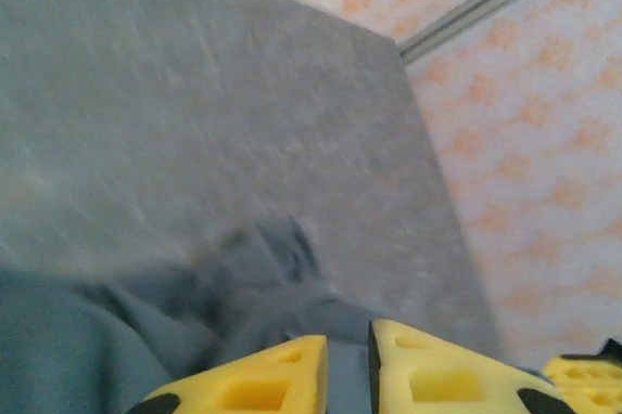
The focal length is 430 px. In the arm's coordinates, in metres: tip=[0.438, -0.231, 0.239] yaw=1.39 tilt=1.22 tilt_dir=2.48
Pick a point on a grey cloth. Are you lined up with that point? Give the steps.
Grey cloth: at (88, 347)
Where the gripper would land if lowered vertically: (62, 387)
Gap right in the picture ≈ 0.003 m
Gap up in the picture ≈ 0.016 m
Picture right, in the arm's axes = (cos(yaw), sin(yaw)) = (cos(1.39), sin(1.39)) = (0.180, 0.984)
Picture up, in the arm's axes = (-sin(yaw), cos(yaw)) = (-0.984, 0.180)
Move = gap right × picture right + gap up × picture up = 0.003 × (0.180, 0.984) + 0.016 × (-0.984, 0.180) = (-0.015, 0.006) m
Goal = tip + move = (0.438, -0.231) + (-0.015, 0.006) = (0.423, -0.225) m
Distance to move = √((-0.015)² + 0.006²) = 0.016 m
Lined up (within 0.02 m)? 0.016 < 0.02, so yes
